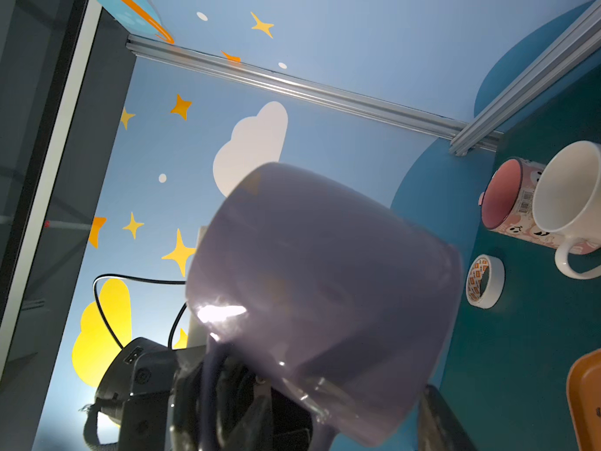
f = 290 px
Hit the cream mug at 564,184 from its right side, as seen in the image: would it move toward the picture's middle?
yes

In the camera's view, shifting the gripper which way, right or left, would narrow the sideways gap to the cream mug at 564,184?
right

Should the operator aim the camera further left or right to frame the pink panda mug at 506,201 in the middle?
right

